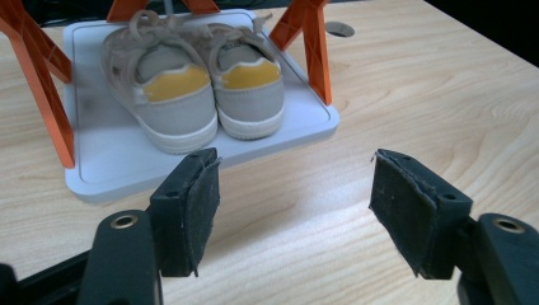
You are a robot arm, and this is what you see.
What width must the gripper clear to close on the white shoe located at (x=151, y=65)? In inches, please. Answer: roughly 2.7 in
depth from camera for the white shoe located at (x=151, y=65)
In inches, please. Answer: I'd say 8.2 in.
